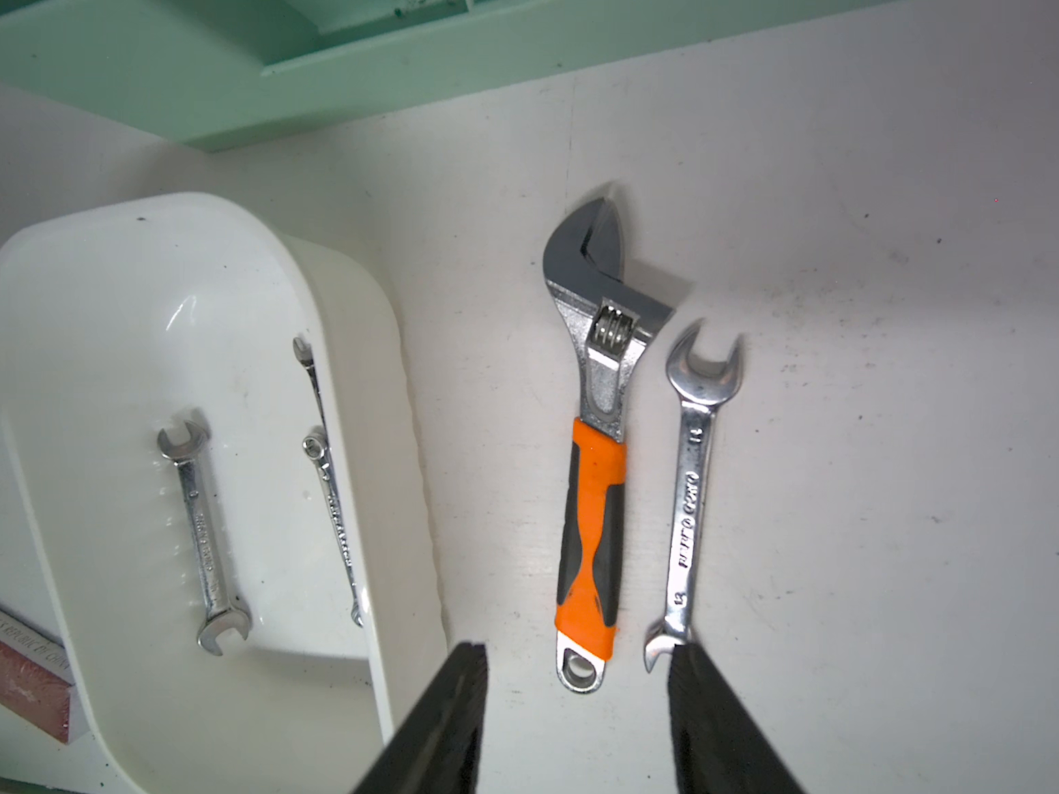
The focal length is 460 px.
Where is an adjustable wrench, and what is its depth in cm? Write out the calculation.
Location: (613, 316)
Edges: (604, 198), (617, 613)
Apparent span = √((617 − 604)² + (613 − 198)²) = 415 px
Real span ≈ 16.1 cm
Distance = focal length × real span / apparent span = 460 × 16.1 / 415 = 17.8 cm
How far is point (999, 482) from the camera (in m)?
0.171
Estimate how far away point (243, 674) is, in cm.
25.6
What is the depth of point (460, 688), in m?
0.080
